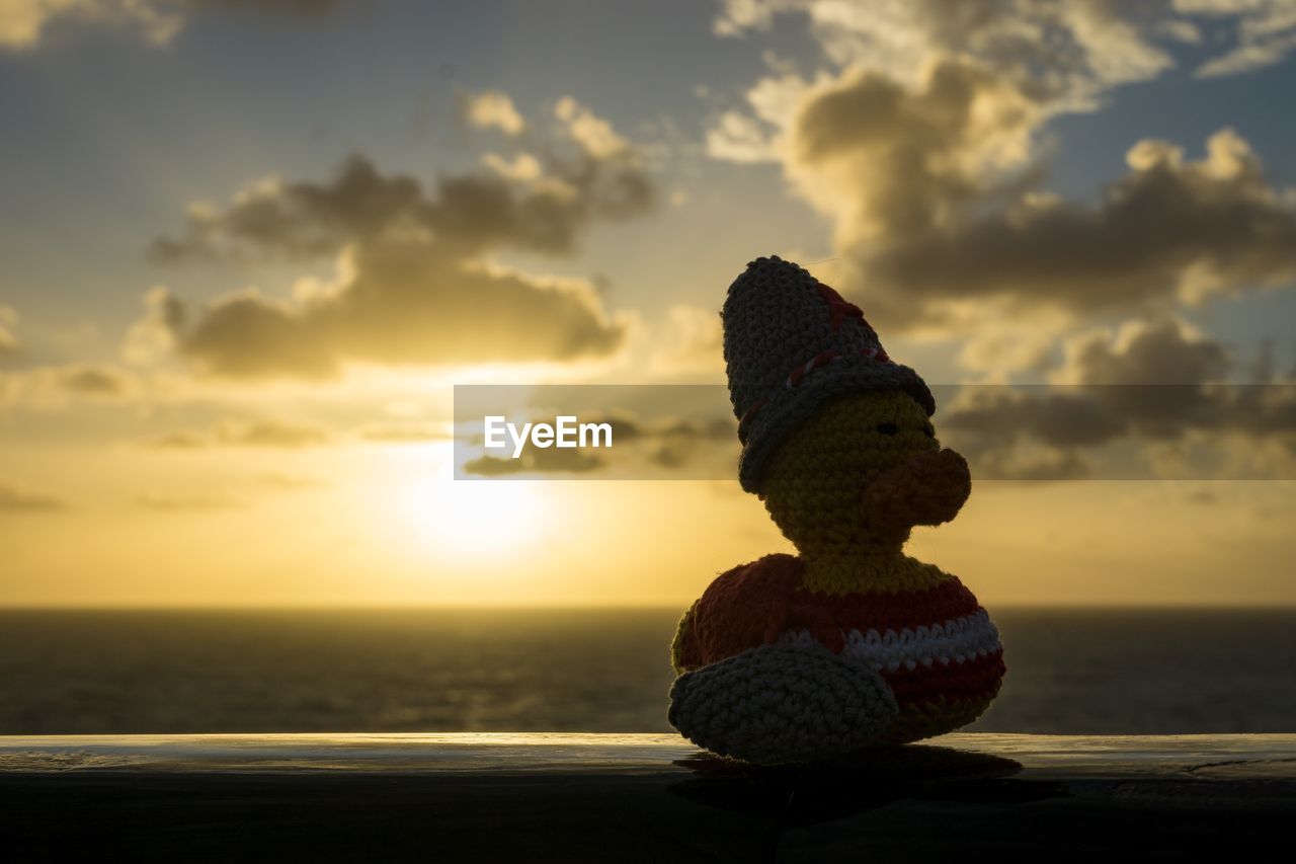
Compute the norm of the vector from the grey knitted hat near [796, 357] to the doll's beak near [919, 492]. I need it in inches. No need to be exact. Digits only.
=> 2
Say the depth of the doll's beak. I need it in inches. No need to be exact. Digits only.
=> 19
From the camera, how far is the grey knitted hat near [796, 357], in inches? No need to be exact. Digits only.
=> 20
